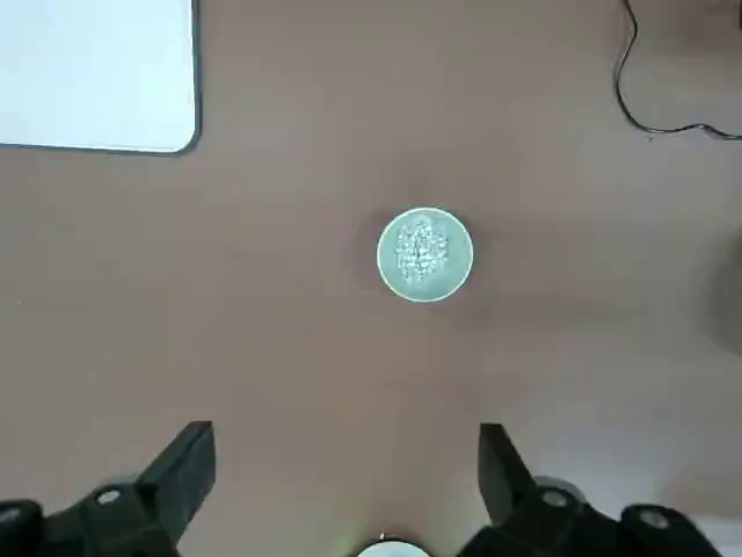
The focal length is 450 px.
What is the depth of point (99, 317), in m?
0.653
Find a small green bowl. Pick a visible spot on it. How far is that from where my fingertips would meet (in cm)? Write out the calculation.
Where the fingertips would meet: at (349, 431), depth ≈ 15.6 cm
Small green bowl: at (424, 254), depth ≈ 61.2 cm
Forward = object depth − fingertip depth = 61.2 − 15.6 = 45.6 cm
Right of the fingertips ≈ 7.9 cm
Down from the fingertips ≈ -9.2 cm
Distance = √(forward² + right² + down²) = √(45.6² + 7.9² + (-9.2)²) = 47.2 cm
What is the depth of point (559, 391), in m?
0.661
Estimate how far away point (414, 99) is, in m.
0.576
